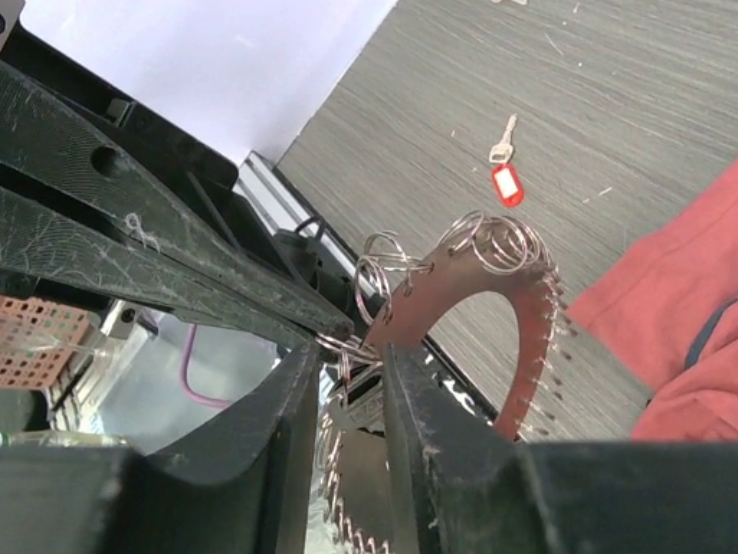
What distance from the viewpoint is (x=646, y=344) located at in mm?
409

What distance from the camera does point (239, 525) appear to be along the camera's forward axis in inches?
2.08

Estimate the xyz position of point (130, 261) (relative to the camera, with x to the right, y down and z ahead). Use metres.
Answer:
(-0.064, -0.004, 0.151)

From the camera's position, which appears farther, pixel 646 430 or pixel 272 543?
pixel 646 430

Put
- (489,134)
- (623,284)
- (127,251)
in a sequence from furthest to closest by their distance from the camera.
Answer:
1. (489,134)
2. (623,284)
3. (127,251)

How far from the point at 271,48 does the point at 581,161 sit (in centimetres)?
44.3

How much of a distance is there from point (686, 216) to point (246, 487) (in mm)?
460

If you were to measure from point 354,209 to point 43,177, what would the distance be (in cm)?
52.8

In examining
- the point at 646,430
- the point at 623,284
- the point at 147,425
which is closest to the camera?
the point at 646,430

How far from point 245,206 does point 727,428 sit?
0.316 m

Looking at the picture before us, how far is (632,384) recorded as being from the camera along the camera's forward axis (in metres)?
0.426

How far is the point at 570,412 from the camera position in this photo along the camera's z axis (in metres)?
0.447

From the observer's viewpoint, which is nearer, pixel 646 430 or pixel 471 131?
pixel 646 430

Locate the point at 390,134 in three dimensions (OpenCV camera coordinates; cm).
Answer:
(2.5, -16.6, 66.5)

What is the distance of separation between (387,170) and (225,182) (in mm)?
456

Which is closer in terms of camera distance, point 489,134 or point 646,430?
point 646,430

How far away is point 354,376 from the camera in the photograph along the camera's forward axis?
0.556 ft

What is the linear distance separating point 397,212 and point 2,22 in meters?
0.490

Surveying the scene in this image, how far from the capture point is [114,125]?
16.7cm

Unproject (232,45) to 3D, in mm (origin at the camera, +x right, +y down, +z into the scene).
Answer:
(-173, -293, 715)

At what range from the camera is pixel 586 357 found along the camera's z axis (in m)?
0.453

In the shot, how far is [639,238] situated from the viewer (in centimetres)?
45.8

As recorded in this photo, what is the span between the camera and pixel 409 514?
8.1cm
